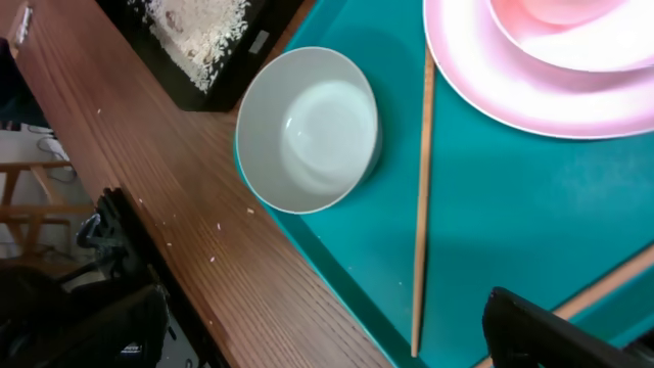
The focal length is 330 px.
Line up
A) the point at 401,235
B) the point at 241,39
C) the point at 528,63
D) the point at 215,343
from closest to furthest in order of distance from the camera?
the point at 528,63, the point at 401,235, the point at 241,39, the point at 215,343

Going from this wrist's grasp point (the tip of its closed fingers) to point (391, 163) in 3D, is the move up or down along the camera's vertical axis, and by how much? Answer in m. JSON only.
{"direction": "up", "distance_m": 0.050}

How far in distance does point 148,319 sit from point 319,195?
0.190 meters

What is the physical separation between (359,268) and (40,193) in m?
2.271

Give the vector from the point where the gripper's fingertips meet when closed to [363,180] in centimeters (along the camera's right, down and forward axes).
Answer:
(2.9, -3.6, 14.9)

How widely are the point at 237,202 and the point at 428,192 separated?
18.7 centimetres

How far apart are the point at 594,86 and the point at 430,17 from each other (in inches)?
4.17

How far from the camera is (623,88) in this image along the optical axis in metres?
0.183

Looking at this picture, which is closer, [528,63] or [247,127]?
[528,63]

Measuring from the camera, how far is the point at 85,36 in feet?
1.581

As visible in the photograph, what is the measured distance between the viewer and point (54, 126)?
522mm

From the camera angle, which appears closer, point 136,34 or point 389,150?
point 389,150

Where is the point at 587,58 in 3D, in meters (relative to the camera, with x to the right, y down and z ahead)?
(0.154, -0.072, 0.192)

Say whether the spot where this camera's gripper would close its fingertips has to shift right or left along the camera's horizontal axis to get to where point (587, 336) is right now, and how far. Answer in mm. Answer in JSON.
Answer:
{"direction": "right", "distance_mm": 52}

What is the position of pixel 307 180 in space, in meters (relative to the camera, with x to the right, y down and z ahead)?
(-0.015, -0.002, 0.285)

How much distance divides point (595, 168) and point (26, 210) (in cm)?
227.9

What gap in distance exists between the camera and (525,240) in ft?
0.690

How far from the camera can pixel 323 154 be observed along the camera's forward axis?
28.0 centimetres

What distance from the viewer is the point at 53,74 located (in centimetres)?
52.7

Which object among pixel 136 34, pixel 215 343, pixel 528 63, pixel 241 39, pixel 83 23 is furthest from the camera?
pixel 83 23

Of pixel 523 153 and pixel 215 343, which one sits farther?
pixel 215 343

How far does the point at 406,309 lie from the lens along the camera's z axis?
0.811ft

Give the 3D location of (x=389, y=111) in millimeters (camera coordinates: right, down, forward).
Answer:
(51, -54, 256)

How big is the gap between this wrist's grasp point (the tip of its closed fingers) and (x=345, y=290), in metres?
0.175

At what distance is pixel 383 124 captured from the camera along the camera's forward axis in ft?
0.845

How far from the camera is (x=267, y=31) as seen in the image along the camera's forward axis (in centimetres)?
29.3
